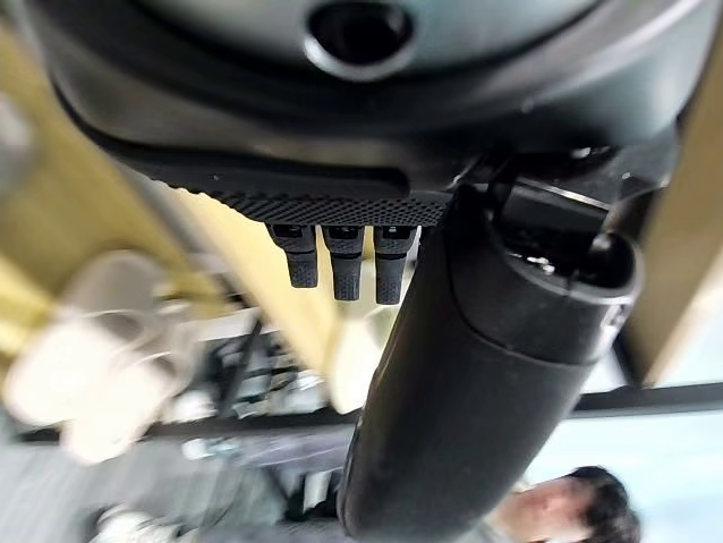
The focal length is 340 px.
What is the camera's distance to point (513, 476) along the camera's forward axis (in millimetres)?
76

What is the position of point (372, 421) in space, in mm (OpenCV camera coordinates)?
(3, 39, 88)

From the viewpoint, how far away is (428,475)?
0.080 meters

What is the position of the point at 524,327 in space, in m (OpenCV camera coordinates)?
(0.029, 0.010, 0.059)

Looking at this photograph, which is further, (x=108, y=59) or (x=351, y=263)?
(x=351, y=263)

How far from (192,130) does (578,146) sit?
0.203 feet

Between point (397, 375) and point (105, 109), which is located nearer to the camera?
point (105, 109)

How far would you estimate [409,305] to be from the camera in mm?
74

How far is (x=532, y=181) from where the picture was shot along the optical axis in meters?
0.055

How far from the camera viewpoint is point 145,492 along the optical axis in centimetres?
82.3

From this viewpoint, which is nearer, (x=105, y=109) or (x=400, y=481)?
(x=105, y=109)

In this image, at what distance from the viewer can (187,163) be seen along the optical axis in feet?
0.206

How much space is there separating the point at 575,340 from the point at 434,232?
3.2cm

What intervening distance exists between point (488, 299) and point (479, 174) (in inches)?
0.87

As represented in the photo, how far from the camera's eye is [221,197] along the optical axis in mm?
77

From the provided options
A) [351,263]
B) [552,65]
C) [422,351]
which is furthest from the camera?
[351,263]

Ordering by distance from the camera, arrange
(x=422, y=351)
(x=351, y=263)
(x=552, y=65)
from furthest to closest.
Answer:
(x=351, y=263) → (x=422, y=351) → (x=552, y=65)

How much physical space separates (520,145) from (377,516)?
0.100 meters

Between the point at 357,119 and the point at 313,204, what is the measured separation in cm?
2.9

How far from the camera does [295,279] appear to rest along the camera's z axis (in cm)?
15.9

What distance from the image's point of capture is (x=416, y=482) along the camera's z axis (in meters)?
0.082

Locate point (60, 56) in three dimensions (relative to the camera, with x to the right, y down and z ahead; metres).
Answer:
(-0.042, -0.030, 0.050)
